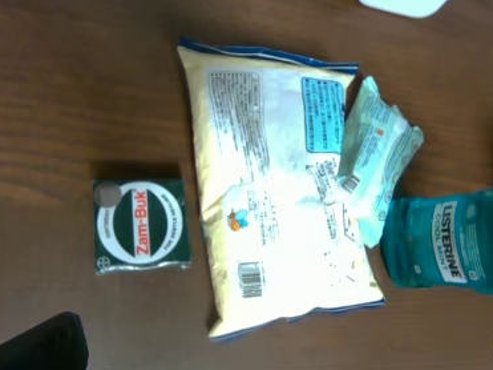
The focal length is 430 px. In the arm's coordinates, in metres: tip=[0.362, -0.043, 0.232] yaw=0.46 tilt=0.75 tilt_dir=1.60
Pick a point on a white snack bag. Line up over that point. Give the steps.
White snack bag: at (282, 238)
Spot straight below the gripper: (167, 294)
Offset right in the image ≈ 0.072 m
Offset up in the image ≈ 0.039 m
Image right, in the arm's axes = (cos(yaw), sin(yaw)) = (cos(0.46), sin(0.46)) = (0.896, 0.444)
Image up, in the arm's axes = (-sin(yaw), cos(yaw)) = (-0.444, 0.896)
Move = offset right · image right + offset up · image up = 0.072 · (0.896, 0.444) + 0.039 · (-0.444, 0.896) = (0.047, 0.067) m
Goal = tip + move = (0.362, -0.043) + (0.047, 0.067) = (0.409, 0.024) m
Length of the move = √(0.047² + 0.067²) = 0.082 m
Lined up already (within 0.02 m)? 0.082 ≥ 0.02, so no
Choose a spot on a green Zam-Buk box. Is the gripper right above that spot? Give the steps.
Green Zam-Buk box: at (141, 205)
Spot straight below the gripper: (167, 294)
Offset right in the image ≈ -0.024 m
Offset up in the image ≈ 0.060 m
Image right, in the arm's axes = (cos(yaw), sin(yaw)) = (cos(0.46), sin(0.46)) = (0.896, 0.444)
Image up, in the arm's axes = (-sin(yaw), cos(yaw)) = (-0.444, 0.896)
Move = offset right · image right + offset up · image up = -0.024 · (0.896, 0.444) + 0.060 · (-0.444, 0.896) = (-0.048, 0.043) m
Goal = tip + move = (0.362, -0.043) + (-0.048, 0.043) = (0.314, 0.000) m
Length of the move = √((-0.048)² + 0.043²) = 0.064 m
Lined up (within 0.02 m)? 0.064 ≥ 0.02, so no
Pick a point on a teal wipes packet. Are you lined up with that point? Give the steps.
Teal wipes packet: at (383, 140)
Spot straight below the gripper: (167, 294)
Offset right in the image ≈ 0.162 m
Offset up in the image ≈ 0.125 m
Image right, in the arm's axes = (cos(yaw), sin(yaw)) = (cos(0.46), sin(0.46)) = (0.896, 0.444)
Image up, in the arm's axes = (-sin(yaw), cos(yaw)) = (-0.444, 0.896)
Move = offset right · image right + offset up · image up = 0.162 · (0.896, 0.444) + 0.125 · (-0.444, 0.896) = (0.090, 0.184) m
Goal = tip + move = (0.362, -0.043) + (0.090, 0.184) = (0.452, 0.141) m
Length of the move = √(0.090² + 0.184²) = 0.205 m
Lined up (within 0.02 m)? 0.205 ≥ 0.02, so no
